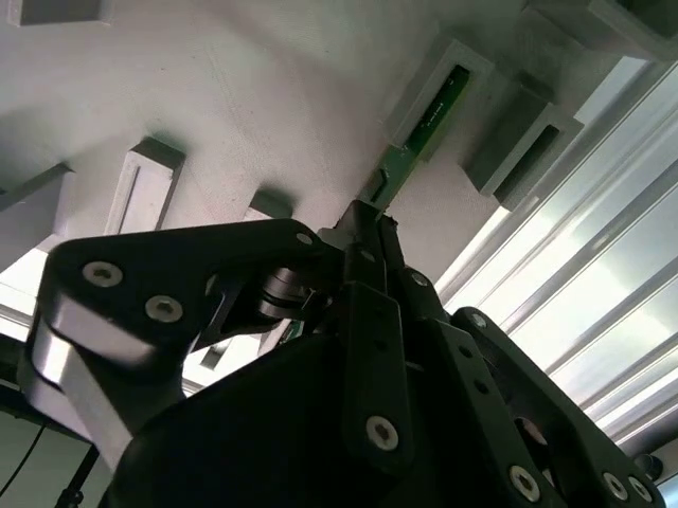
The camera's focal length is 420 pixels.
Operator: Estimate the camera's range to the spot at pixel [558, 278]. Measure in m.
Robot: 0.200
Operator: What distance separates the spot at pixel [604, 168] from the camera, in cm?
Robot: 17.1
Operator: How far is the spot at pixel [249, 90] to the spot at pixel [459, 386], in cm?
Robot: 12.1
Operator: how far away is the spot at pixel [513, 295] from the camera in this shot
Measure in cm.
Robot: 20.6
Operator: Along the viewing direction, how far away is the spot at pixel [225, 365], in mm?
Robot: 236
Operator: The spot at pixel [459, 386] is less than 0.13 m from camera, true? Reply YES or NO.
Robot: YES
